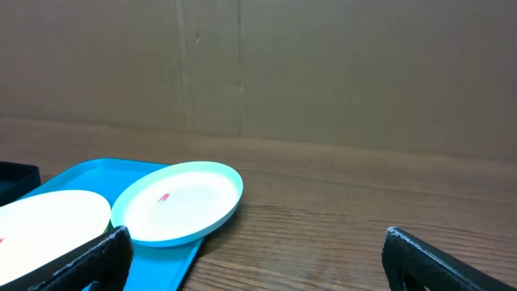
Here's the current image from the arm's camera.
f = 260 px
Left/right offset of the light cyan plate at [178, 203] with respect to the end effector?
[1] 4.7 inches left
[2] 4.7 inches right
1
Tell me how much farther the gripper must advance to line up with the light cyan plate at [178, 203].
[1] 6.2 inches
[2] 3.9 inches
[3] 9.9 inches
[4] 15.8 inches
3
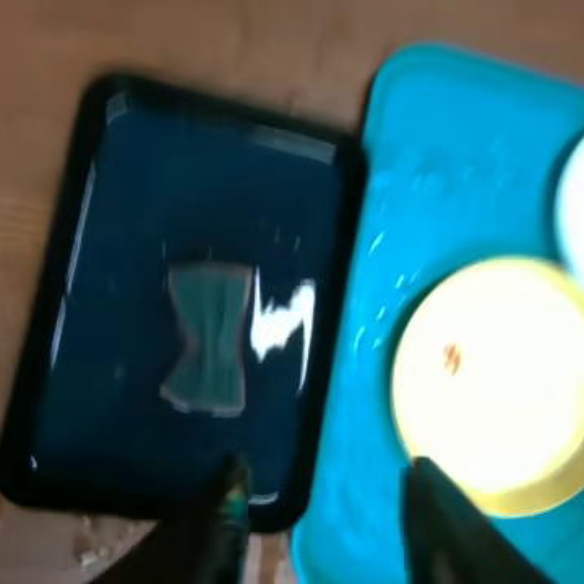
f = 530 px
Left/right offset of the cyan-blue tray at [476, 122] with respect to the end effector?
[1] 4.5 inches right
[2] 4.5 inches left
1
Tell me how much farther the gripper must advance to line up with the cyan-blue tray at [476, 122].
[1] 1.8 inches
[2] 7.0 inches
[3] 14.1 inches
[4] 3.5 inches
3
